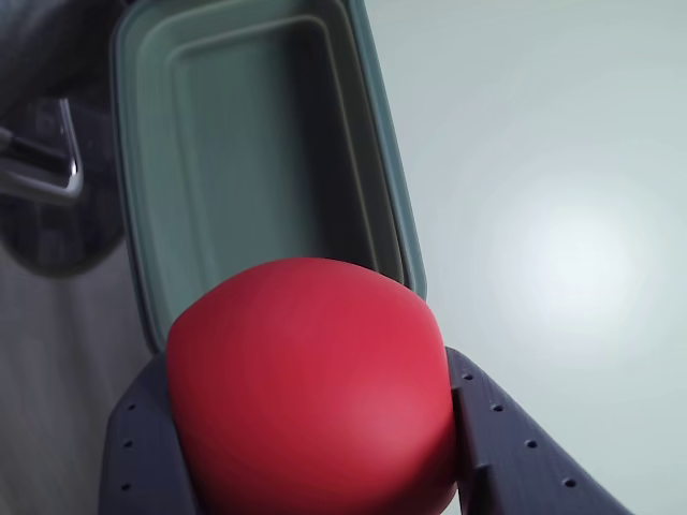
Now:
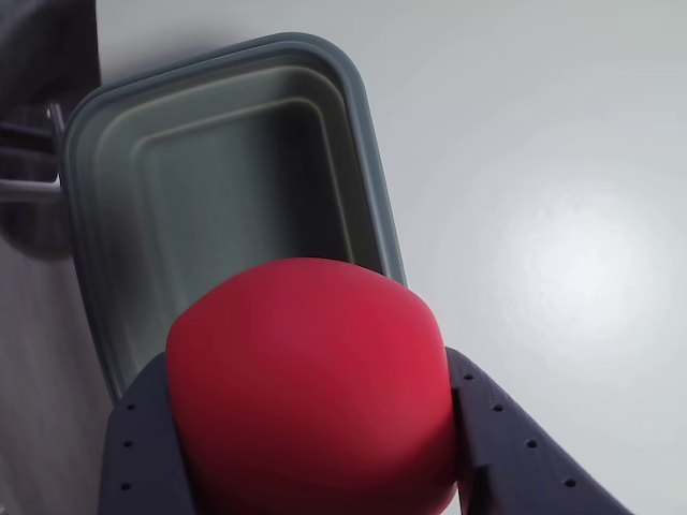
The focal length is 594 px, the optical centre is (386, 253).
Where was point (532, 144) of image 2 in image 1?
[504, 66]
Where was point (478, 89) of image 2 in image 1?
[456, 25]
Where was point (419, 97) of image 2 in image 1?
[407, 30]
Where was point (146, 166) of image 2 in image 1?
[177, 75]
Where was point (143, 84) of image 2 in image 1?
out of view
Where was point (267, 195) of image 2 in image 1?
[279, 100]
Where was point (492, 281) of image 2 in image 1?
[474, 177]
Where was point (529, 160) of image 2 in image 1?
[502, 79]
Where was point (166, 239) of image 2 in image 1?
[189, 137]
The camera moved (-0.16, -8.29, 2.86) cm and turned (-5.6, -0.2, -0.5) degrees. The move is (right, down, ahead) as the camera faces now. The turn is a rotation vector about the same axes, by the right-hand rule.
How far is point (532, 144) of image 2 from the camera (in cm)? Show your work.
Same point in image 1: (504, 66)
Lens distortion: too large to triangulate
Depth ~ 27.2 cm
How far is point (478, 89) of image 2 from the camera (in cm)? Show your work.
Same point in image 1: (456, 25)
Lens distortion: too large to triangulate
Depth ~ 27.2 cm
